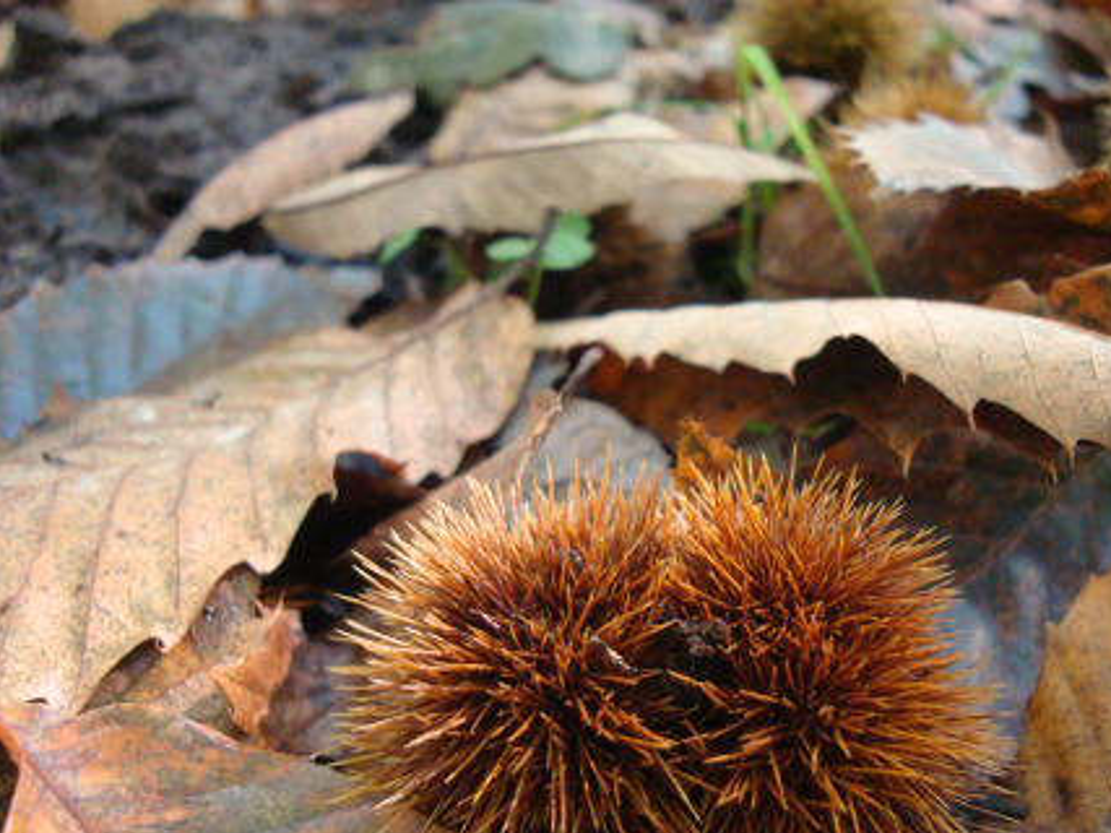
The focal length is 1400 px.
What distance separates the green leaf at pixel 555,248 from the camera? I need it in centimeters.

26.6 cm.

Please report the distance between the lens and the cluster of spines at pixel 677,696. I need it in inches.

Estimated at 6.9 in.

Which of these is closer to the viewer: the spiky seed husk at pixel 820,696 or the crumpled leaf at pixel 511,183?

It looks like the spiky seed husk is nearer.

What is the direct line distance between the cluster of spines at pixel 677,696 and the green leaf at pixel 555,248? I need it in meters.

The distance is about 0.117 m.

